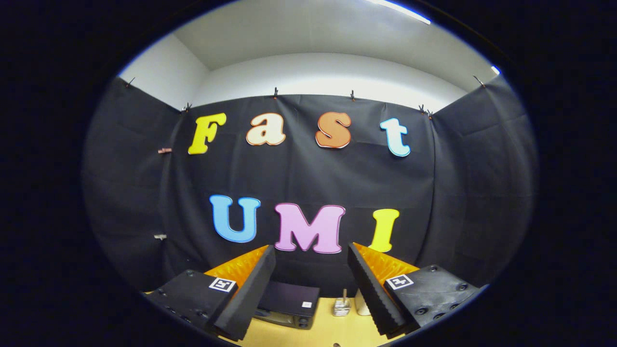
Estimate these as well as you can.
depth from camera for the spot at (357, 198) Answer: 73.9 centimetres.
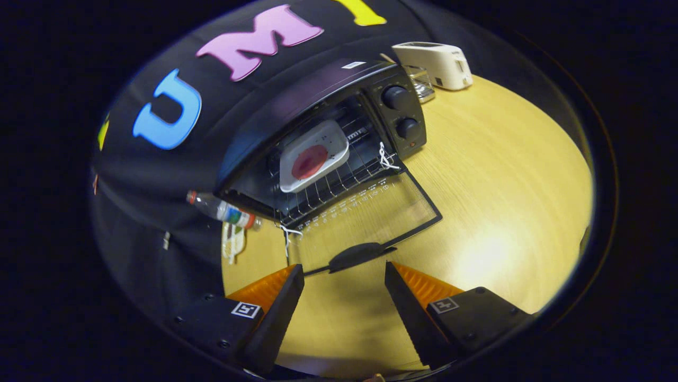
depth from camera for the bottle near (222, 211) Answer: 31.8 centimetres.
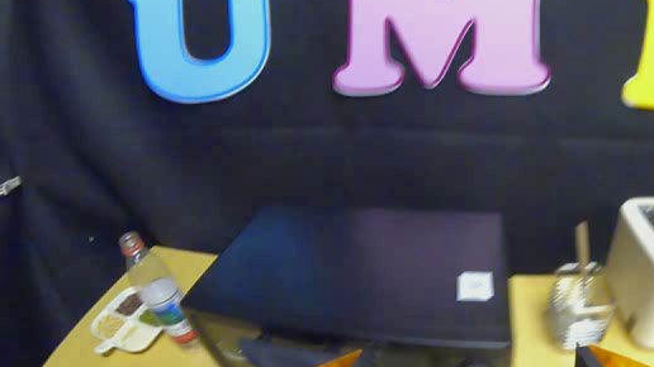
depth from camera for the door handle near (293, 349) Answer: 34.8 centimetres.
